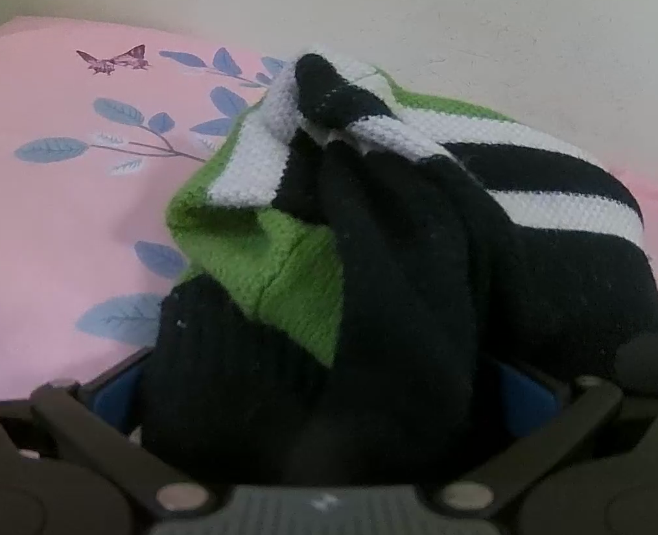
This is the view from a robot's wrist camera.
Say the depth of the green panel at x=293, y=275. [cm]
roughly 13.9 centimetres
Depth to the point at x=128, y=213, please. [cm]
roughly 20.8 centimetres
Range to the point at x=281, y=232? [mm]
roughly 146 millimetres
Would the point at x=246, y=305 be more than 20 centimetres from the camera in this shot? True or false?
false
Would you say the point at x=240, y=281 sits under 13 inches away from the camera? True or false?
true
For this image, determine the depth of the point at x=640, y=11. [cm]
roughly 36.7 centimetres
